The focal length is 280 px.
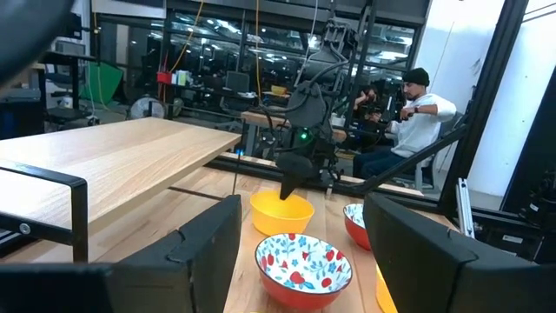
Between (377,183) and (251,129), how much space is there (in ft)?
5.41

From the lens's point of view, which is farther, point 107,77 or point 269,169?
point 107,77

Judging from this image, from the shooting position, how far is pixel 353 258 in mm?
469

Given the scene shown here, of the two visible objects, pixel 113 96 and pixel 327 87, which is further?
pixel 113 96

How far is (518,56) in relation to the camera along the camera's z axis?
3.24 metres

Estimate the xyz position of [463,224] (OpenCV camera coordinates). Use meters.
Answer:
(0.431, 0.153, 0.653)

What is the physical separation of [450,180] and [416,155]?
0.11 m

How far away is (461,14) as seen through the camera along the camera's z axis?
347.3 cm

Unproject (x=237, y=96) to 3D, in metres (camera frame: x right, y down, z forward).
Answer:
(-0.625, -0.940, 4.182)

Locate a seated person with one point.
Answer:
[415, 117]

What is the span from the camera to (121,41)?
4.14 metres

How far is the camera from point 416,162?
71.0cm

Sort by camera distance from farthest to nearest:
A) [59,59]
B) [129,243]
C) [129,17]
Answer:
[129,17], [59,59], [129,243]

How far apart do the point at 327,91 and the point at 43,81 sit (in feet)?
13.24

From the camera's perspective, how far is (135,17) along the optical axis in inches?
161.18

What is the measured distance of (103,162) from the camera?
29.5 centimetres

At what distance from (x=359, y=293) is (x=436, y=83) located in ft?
12.61

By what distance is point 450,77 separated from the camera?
3510mm
